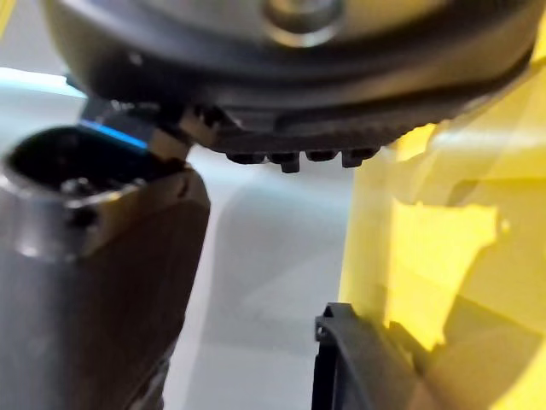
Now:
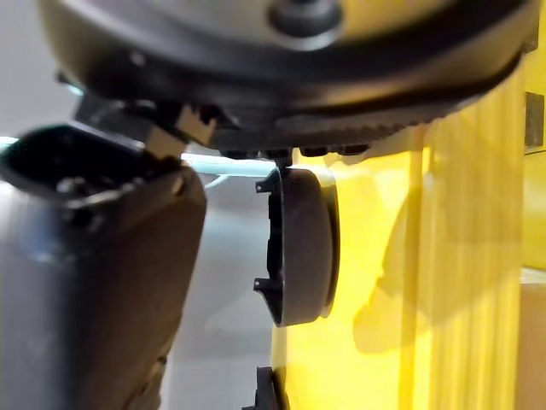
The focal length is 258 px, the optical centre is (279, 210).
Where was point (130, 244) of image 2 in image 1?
on the gripper
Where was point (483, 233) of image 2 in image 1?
out of view
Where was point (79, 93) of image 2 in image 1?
on the gripper
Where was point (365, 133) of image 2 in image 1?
on the gripper
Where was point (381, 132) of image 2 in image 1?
on the gripper
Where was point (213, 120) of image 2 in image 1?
on the gripper
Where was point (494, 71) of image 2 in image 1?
on the gripper
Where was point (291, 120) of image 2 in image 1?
on the gripper
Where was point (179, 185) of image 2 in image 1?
on the gripper
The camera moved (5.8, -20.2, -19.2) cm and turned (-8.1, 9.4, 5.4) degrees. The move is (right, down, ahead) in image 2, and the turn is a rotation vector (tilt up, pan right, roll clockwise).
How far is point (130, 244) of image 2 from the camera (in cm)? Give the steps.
Same point in image 1: it moves with the camera, so can't triangulate
Estimated depth: about 5.1 cm
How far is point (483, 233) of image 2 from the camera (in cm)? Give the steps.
Same point in image 1: out of view, so can't triangulate
Estimated depth: about 8.7 cm
